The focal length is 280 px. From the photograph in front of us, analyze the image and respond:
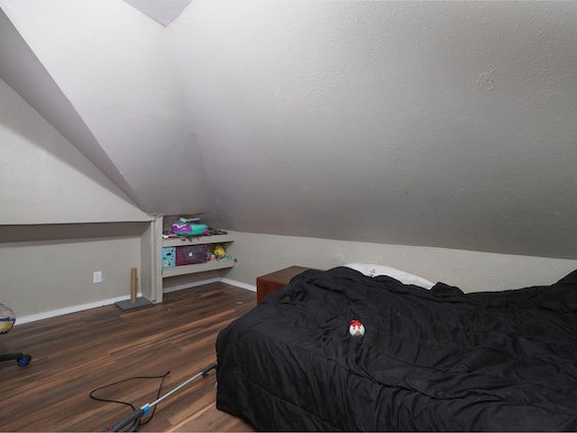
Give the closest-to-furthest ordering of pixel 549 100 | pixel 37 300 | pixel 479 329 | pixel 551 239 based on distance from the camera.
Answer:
pixel 549 100 < pixel 479 329 < pixel 551 239 < pixel 37 300

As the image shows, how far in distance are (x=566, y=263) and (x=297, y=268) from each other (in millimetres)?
2061

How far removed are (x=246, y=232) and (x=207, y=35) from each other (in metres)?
2.34

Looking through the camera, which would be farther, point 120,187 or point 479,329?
point 120,187

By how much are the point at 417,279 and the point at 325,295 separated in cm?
83

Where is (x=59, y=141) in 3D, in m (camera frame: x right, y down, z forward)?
(-1.90, -0.62, 2.39)

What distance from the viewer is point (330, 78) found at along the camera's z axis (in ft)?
4.92

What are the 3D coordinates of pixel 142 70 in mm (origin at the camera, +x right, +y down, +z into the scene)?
(-953, -955, 1875)

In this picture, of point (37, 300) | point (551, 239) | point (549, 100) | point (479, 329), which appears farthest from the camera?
point (37, 300)

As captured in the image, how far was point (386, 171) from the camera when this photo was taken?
1.85 metres

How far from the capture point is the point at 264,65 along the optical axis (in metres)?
1.62

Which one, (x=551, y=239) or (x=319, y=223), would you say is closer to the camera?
(x=551, y=239)

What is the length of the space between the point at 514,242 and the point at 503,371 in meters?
1.19

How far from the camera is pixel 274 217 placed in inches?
117

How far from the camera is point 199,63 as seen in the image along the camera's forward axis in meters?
1.84

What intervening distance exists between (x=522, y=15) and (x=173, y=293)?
3.64m

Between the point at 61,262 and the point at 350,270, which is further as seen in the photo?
the point at 61,262

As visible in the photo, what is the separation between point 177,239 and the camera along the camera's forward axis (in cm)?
318

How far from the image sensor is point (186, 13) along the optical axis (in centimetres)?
163

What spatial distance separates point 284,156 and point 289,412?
1.58m

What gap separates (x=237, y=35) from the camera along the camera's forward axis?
1.56 metres

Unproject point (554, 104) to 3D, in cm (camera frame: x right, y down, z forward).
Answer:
(111, -47, 116)

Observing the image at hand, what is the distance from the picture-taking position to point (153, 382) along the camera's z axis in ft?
5.59
